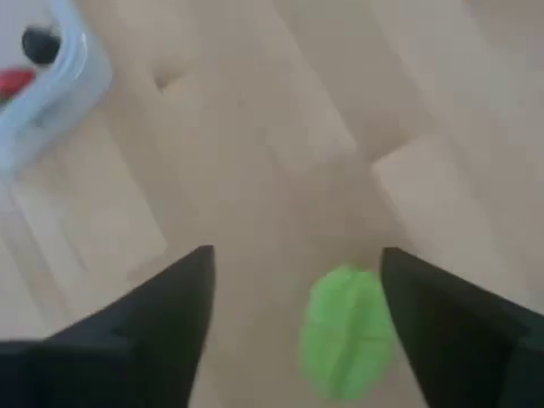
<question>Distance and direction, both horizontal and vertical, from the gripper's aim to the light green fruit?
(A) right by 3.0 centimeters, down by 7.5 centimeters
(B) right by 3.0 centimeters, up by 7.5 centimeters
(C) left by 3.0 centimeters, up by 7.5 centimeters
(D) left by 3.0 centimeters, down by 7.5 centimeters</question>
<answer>(A)</answer>
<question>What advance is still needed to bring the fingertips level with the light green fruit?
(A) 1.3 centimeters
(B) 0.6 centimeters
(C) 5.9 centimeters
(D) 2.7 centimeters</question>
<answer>(C)</answer>
